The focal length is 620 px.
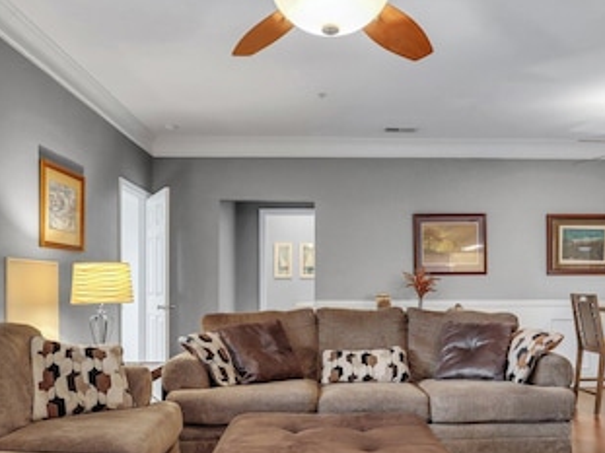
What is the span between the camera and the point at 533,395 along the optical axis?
3.48 meters

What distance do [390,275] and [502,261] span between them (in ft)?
3.97

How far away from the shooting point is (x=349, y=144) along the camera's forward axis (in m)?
6.56

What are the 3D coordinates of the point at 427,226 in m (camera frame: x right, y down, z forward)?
(1.32, 0.01, 6.54)

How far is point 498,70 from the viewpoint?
4.41m

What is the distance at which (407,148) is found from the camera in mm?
6573

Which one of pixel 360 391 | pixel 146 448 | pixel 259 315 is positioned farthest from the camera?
pixel 259 315

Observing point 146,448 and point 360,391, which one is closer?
point 146,448

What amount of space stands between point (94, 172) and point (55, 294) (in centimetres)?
123

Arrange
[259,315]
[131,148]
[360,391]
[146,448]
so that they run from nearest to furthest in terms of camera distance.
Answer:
1. [146,448]
2. [360,391]
3. [259,315]
4. [131,148]

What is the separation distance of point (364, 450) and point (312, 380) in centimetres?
176

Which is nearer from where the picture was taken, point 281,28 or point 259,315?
point 281,28

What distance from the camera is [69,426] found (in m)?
2.58

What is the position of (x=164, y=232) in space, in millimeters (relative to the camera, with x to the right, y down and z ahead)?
(-1276, 72, 5923)

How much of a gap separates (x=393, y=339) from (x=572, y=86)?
235 cm

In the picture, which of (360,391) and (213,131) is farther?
(213,131)

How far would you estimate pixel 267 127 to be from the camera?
6.08 metres

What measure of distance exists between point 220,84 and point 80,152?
113cm

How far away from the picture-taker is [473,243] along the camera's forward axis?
6.52 m

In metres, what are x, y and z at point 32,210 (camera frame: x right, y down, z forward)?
(-1.61, -0.08, 3.85)

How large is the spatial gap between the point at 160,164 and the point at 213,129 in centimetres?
82

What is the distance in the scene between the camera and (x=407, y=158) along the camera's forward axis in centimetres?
662

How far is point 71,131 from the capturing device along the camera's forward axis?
4.50 metres
